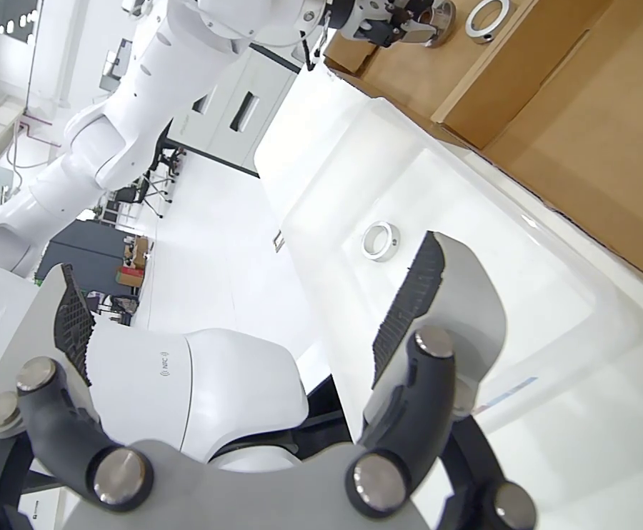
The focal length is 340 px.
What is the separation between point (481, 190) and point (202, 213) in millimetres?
3554

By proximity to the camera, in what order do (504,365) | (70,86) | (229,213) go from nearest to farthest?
(504,365) < (229,213) < (70,86)

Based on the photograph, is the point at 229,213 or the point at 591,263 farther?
the point at 229,213

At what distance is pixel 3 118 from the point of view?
4.595 metres

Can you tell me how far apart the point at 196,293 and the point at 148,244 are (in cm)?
191.2

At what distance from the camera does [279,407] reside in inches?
20.13

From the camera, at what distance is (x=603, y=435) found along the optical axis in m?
0.252

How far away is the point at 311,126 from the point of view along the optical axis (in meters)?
0.676

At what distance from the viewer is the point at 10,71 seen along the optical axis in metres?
4.489

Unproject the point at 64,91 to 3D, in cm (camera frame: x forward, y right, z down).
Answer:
(489.3, -433.6, -295.8)

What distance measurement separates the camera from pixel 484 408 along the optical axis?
12.43 inches

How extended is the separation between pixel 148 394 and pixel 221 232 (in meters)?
2.769

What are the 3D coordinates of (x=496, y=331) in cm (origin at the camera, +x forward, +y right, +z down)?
(8.6, 3.9, 1.5)

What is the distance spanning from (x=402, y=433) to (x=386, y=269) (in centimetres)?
37.3

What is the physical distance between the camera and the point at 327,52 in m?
0.537

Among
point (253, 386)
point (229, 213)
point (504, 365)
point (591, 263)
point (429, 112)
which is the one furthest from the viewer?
point (229, 213)

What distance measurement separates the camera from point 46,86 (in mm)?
4782

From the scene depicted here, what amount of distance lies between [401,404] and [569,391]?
26.4cm

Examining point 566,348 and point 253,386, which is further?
point 253,386

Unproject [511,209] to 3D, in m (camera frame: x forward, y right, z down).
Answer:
(0.333, 0.167, -0.050)

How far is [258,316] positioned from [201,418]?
173.9 centimetres

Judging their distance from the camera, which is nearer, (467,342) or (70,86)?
(467,342)

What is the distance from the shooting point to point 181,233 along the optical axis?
3.894 metres
